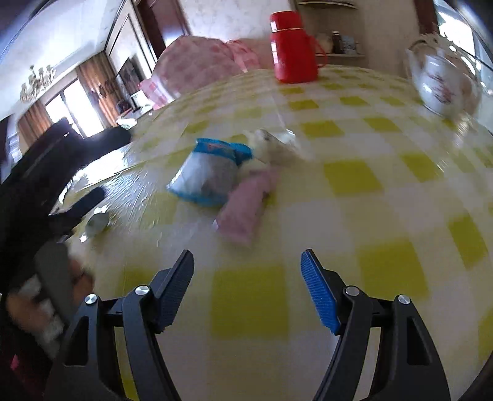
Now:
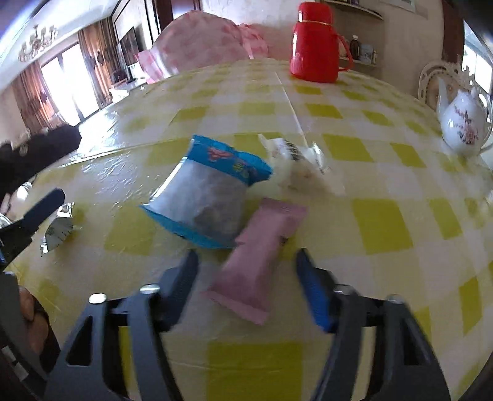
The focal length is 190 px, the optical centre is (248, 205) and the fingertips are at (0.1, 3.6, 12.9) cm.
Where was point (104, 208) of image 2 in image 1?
[134, 204]
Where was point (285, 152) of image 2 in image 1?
[261, 137]
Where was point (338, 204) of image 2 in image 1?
[311, 169]
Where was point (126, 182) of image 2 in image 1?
[150, 183]
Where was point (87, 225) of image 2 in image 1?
[120, 219]
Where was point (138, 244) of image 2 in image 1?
[164, 218]
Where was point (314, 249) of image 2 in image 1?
[290, 200]
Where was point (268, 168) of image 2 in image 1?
[249, 149]
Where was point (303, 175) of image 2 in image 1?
[277, 151]
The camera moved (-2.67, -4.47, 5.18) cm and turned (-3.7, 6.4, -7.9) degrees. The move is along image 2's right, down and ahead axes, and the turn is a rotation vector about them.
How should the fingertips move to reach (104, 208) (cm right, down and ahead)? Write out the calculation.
Match in image 1: (134, 204)
Lens distortion: too large to triangulate
Depth ~ 16.7 cm
Right of the camera ~ -16.1 cm
Down from the camera ~ 0.3 cm
Offset = (right, down, depth) - fingertips = (-16.1, 0.3, 16.7) - (0.1, 3.6, 12.9) = (-16.2, -3.3, 3.8) cm
If I closed now, would that point be between the fingertips? no
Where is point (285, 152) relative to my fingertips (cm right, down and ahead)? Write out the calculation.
Match in image 1: (261, 137)
Lens distortion: small
Corrected for the turn = (261, 137) rotated by (3.7, -6.4, 7.9) degrees = (250, 124)
Shift in x = 250 - 285 = -35 px
Pixels from centre = 250 - 248 = 2 px
Depth = (focal length * move right - pixels from centre * move ahead) / shift = (190 * (-2.67) - 2 * 5.18) / (-35) = (-507.3 - 10.36) / (-35) = -517.66 / (-35) = 14.8 cm
Right of the camera ~ 3.0 cm
Down from the camera ~ -4.3 cm
Offset = (right, down, depth) - fingertips = (3.0, -4.3, 14.8) - (0.1, 3.6, 12.9) = (2.9, -7.9, 1.9) cm
If I closed now, would that point be between the fingertips? no
